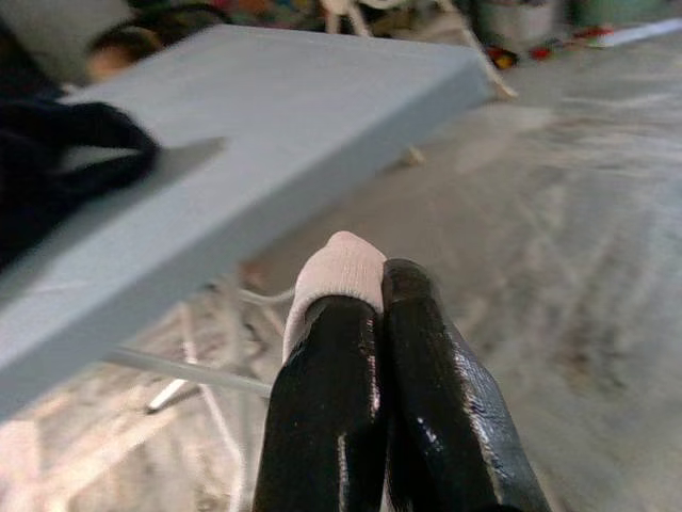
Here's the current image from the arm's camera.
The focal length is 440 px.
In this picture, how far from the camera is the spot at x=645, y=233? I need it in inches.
Around 39.8 in.
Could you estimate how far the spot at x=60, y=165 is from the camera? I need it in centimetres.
I'd estimate 40.4 cm.
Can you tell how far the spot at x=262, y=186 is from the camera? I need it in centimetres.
35.7 cm from the camera.
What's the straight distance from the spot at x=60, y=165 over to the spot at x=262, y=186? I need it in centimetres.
Around 21.0 cm.
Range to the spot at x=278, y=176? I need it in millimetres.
The spot at x=278, y=176 sits about 359 mm away.
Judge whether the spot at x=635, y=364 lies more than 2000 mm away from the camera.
No
